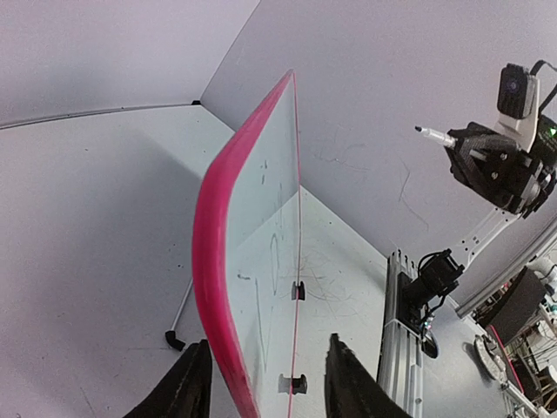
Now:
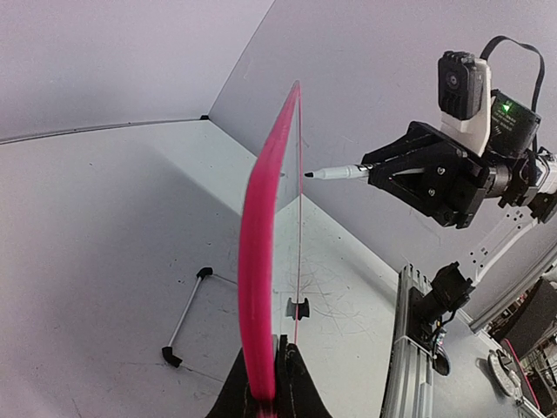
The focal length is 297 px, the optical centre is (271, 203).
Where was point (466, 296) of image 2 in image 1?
[456, 282]
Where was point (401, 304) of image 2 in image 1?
[390, 288]
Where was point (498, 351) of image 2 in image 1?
[483, 336]
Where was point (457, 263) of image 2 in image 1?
[449, 250]
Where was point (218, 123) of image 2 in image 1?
[210, 108]
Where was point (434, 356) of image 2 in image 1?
[423, 339]
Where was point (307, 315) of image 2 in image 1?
[303, 298]
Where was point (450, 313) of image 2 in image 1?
[439, 298]
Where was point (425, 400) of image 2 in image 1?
[416, 381]
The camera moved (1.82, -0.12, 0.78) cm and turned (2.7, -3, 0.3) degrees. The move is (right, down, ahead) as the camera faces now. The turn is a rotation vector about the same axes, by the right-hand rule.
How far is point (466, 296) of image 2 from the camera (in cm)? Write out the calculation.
Match in image 1: (456, 282)
Lens distortion: too large to triangulate
Depth by eye ≈ 49.4 cm
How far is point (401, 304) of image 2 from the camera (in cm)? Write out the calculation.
Match in image 1: (390, 288)
Lens distortion: too large to triangulate
Depth by eye ≈ 62.3 cm
